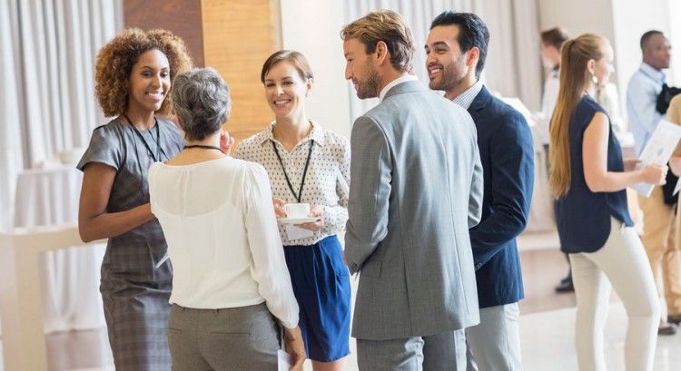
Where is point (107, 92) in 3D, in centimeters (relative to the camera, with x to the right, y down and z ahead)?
(-76, -31, 518)

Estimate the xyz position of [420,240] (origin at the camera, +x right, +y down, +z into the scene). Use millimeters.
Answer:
(202, 139, 3980)

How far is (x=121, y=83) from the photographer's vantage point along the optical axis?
5.16 m

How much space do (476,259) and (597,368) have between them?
70.7 inches

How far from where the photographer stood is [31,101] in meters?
11.5

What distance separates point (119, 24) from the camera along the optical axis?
39.2 feet

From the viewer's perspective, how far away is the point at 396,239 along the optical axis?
157 inches

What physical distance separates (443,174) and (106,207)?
1350 mm

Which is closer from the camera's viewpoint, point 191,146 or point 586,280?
point 191,146

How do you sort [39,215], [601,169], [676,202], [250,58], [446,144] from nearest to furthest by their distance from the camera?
[446,144] → [601,169] → [250,58] → [676,202] → [39,215]

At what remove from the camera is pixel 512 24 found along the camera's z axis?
673 inches

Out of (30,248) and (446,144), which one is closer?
(446,144)

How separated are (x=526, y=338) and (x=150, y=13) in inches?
130

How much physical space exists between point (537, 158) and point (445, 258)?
1244cm

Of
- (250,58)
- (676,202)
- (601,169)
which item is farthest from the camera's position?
(676,202)

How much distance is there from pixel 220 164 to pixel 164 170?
0.17 m

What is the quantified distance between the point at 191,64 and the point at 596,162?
1582 millimetres

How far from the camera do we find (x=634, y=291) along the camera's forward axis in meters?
6.02

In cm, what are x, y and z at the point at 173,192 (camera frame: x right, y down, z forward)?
(-43, 2, 408)

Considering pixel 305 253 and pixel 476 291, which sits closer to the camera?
pixel 476 291

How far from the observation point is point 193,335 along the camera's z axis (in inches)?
160

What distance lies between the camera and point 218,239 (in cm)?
402

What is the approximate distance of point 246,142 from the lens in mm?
5730
